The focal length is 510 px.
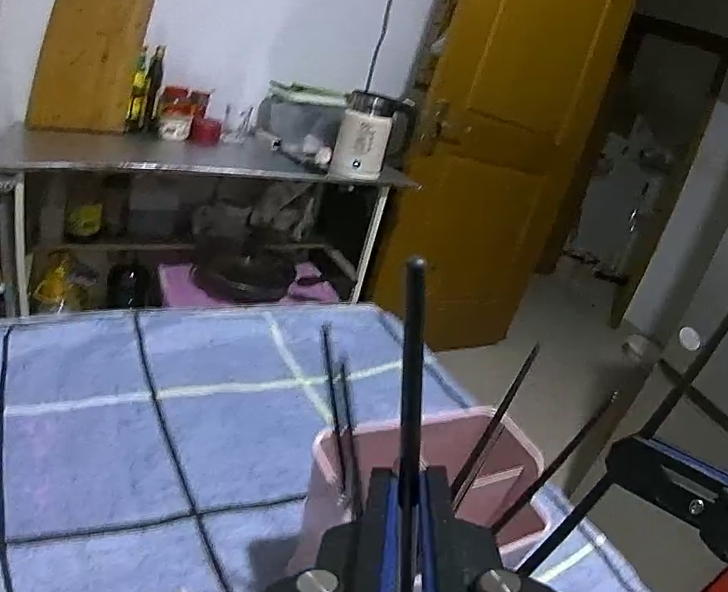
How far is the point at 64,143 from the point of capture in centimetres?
113.4

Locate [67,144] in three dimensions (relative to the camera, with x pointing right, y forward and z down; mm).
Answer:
(-775, 1134, -411)

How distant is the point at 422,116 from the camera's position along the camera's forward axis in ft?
4.974

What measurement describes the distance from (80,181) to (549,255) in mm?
2910

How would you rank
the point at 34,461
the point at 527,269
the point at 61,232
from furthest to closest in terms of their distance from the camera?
the point at 527,269 → the point at 61,232 → the point at 34,461

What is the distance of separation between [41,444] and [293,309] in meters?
0.372

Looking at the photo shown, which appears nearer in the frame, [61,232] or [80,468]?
[80,468]

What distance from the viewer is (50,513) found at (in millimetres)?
317

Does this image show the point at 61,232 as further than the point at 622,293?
No

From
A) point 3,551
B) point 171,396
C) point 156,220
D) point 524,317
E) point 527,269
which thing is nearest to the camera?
point 3,551

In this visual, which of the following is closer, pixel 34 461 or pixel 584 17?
pixel 34 461

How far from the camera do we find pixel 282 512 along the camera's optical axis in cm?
38.9

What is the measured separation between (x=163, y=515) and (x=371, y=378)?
30.3 cm

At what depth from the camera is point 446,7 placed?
1.694 metres

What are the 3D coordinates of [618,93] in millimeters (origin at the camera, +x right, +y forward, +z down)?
(1752, 3089, -1484)

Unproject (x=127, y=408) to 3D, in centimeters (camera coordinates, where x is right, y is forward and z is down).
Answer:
(-22.9, 44.5, 10.2)

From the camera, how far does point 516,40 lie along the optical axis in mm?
1492

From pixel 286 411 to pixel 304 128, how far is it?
3.852 feet

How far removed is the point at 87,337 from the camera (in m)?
0.515

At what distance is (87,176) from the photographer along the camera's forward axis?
1.306 m

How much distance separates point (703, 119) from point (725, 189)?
1.461 ft

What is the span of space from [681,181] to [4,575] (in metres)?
3.233

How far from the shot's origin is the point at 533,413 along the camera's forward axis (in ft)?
6.153
